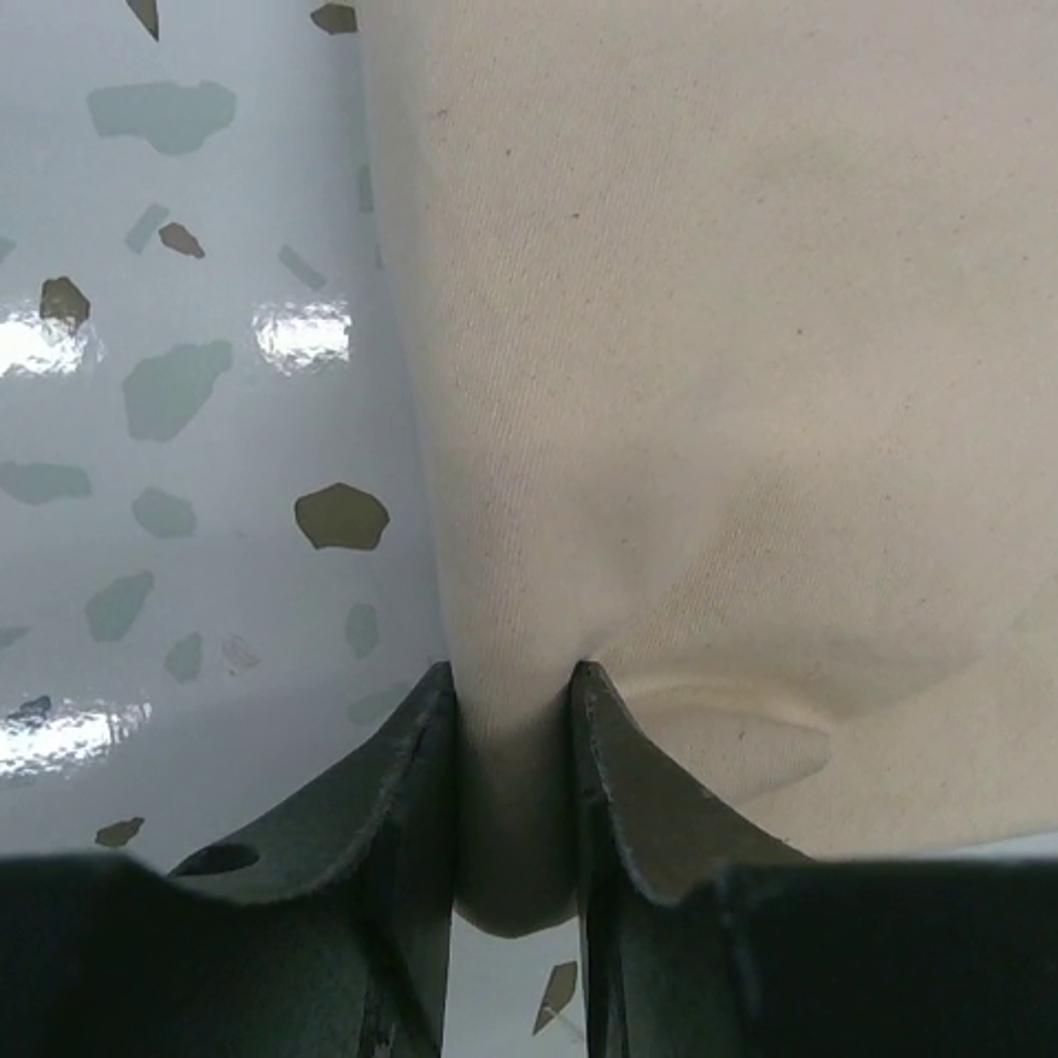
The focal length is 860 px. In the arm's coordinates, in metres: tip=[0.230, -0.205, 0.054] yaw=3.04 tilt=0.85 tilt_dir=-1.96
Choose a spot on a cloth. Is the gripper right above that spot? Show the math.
Cloth: pixel (832, 320)
Spot straight below the gripper: (522, 678)
Error right in the picture ~ 0.067 m
Error up in the picture ~ 0.067 m
Picture right, in the arm's axes = (cos(yaw), sin(yaw)) = (cos(3.04), sin(3.04)) = (-0.995, 0.101)
Picture up, in the arm's axes = (-sin(yaw), cos(yaw)) = (-0.101, -0.995)
Move = error right * picture right + error up * picture up = 0.067 * (-0.995, 0.101) + 0.067 * (-0.101, -0.995) = (-0.073, -0.060) m
Goal = tip + move = (0.230, -0.205) + (-0.073, -0.060) = (0.157, -0.265) m
Length of the move = sqrt((-0.073)**2 + (-0.060)**2) = 0.094 m
Lined up (within 0.02 m)? 0.094 >= 0.02, so no
